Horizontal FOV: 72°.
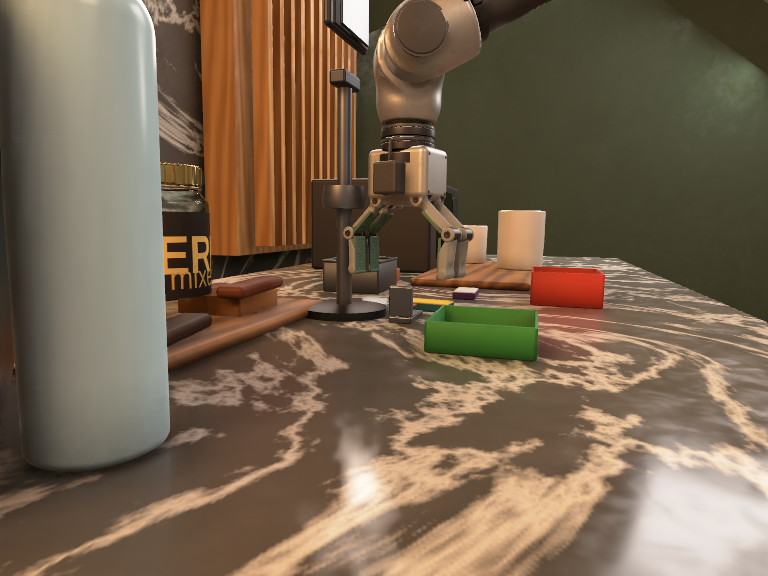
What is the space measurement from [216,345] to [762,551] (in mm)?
395

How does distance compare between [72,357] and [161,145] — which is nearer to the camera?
[72,357]

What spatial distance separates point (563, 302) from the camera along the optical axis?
0.760 metres

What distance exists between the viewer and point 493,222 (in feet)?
8.265

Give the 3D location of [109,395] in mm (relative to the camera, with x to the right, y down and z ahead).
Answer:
(-128, 50, 246)

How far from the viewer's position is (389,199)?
0.613 metres

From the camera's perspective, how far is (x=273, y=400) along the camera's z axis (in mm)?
350

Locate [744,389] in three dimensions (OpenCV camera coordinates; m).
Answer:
(0.265, 0.075, 0.388)

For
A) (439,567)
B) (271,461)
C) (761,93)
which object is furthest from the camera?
(761,93)

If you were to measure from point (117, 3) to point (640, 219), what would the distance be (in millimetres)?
2460

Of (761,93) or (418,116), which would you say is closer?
(418,116)

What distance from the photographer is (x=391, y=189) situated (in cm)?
58.1

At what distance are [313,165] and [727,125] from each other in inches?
68.15

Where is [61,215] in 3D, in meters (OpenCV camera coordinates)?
(-0.140, -0.032, 0.229)

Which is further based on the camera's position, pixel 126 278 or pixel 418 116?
pixel 418 116

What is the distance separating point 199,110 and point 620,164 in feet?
5.776

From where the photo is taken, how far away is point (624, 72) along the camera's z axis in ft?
7.521

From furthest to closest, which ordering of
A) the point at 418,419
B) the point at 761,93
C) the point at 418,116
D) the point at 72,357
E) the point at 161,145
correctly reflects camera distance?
the point at 761,93 > the point at 161,145 > the point at 418,116 > the point at 418,419 > the point at 72,357

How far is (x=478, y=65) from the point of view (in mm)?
2456

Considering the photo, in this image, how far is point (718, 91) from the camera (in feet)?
7.232

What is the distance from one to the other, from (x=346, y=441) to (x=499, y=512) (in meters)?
0.097

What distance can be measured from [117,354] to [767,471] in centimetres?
31.8

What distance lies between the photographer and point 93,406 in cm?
24.3
